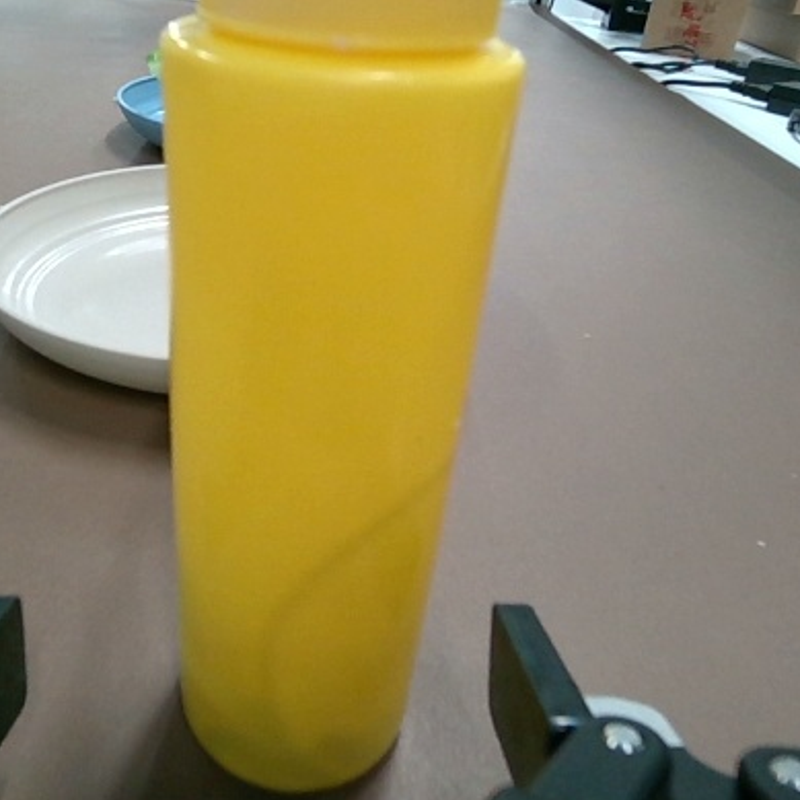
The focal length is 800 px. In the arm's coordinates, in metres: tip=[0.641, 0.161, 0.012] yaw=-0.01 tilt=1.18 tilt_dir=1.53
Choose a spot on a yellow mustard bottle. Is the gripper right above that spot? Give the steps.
Yellow mustard bottle: at (342, 85)
Going straight down, the gripper lands at: (262, 685)
Error right in the image: about 0.005 m
Error up in the image: about -0.029 m (as if seen from straight overhead; perspective puts the point's pixel above the landing spot)
Image right, in the arm's axes = (cos(yaw), sin(yaw)) = (cos(-0.01), sin(-0.01)) = (1.000, -0.010)
Image up, in the arm's axes = (-sin(yaw), cos(yaw)) = (0.010, 1.000)
Move = error right * image right + error up * image up = 0.005 * (1.000, -0.010) + (-0.029) * (0.010, 1.000) = (0.005, -0.029) m
Target = tip + move = (0.641, 0.161) + (0.005, -0.029) = (0.646, 0.132) m
Length of the move = sqrt(0.005^2 + (-0.029)^2) = 0.029 m
Lined up (within 0.02 m)? 0.029 >= 0.02, so no
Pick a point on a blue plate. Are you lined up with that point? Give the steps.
Blue plate: at (140, 95)
Going straight down, the gripper lands at: (262, 685)
Error right in the image: about -0.101 m
Error up in the image: about 0.427 m
Image right, in the arm's axes = (cos(yaw), sin(yaw)) = (cos(-0.01), sin(-0.01)) = (1.000, -0.010)
Image up, in the arm's axes = (-sin(yaw), cos(yaw)) = (0.010, 1.000)
Move = error right * image right + error up * image up = -0.101 * (1.000, -0.010) + 0.427 * (0.010, 1.000) = (-0.097, 0.428) m
Target = tip + move = (0.641, 0.161) + (-0.097, 0.428) = (0.544, 0.589) m
Length of the move = sqrt((-0.097)^2 + 0.428^2) = 0.439 m
Lined up (within 0.02 m)? 0.439 >= 0.02, so no
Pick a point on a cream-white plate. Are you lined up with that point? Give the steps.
Cream-white plate: at (68, 264)
Going straight down, the gripper lands at: (262, 685)
Error right in the image: about -0.090 m
Error up in the image: about 0.191 m
Image right, in the arm's axes = (cos(yaw), sin(yaw)) = (cos(-0.01), sin(-0.01)) = (1.000, -0.010)
Image up, in the arm's axes = (-sin(yaw), cos(yaw)) = (0.010, 1.000)
Move = error right * image right + error up * image up = -0.090 * (1.000, -0.010) + 0.191 * (0.010, 1.000) = (-0.088, 0.192) m
Target = tip + move = (0.641, 0.161) + (-0.088, 0.192) = (0.553, 0.353) m
Length of the move = sqrt((-0.088)^2 + 0.192^2) = 0.211 m
Lined up (within 0.02 m)? 0.211 >= 0.02, so no
